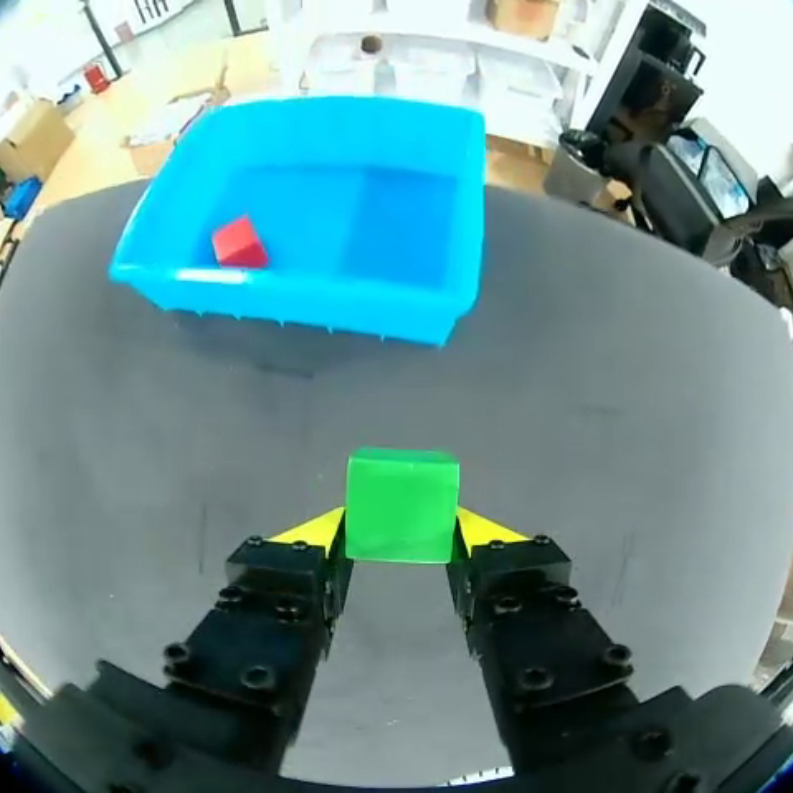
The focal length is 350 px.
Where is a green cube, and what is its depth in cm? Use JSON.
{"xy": [402, 494], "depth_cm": 9.6}
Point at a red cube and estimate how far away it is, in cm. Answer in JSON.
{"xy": [237, 243], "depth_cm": 19.7}
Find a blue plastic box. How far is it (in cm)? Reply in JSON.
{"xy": [357, 189], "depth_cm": 24.3}
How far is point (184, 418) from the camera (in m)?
0.201
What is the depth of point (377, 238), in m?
0.234
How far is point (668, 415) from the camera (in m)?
0.218
